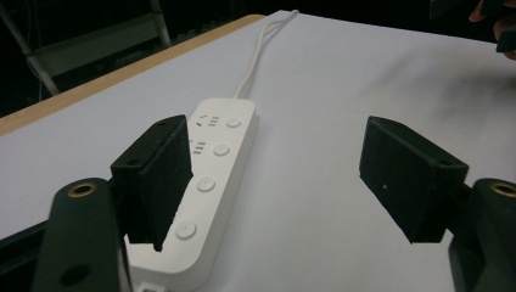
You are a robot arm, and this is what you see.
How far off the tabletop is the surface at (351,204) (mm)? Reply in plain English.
Measured up from the tabletop, the surface at (351,204) is at 0 mm.
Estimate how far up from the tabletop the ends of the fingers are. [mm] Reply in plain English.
To bring its tips level with the tabletop, the hand must descend 129 mm.
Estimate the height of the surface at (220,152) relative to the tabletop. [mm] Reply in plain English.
The surface at (220,152) is 31 mm above the tabletop.
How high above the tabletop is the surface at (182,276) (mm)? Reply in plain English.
The surface at (182,276) is 21 mm above the tabletop.
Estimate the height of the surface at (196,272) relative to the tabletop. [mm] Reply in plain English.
Relative to the tabletop, the height of the surface at (196,272) is 15 mm.
